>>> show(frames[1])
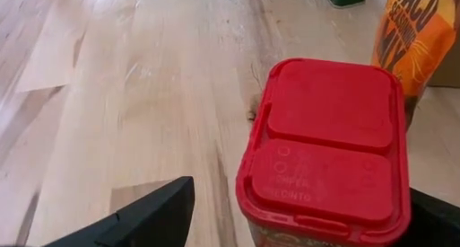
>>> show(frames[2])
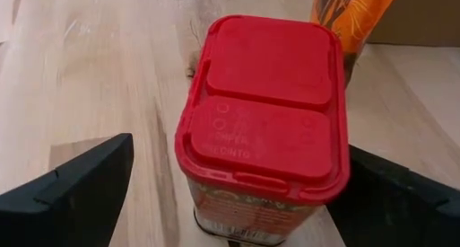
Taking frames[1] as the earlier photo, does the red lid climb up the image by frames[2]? Yes.
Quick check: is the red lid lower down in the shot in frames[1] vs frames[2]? Yes.
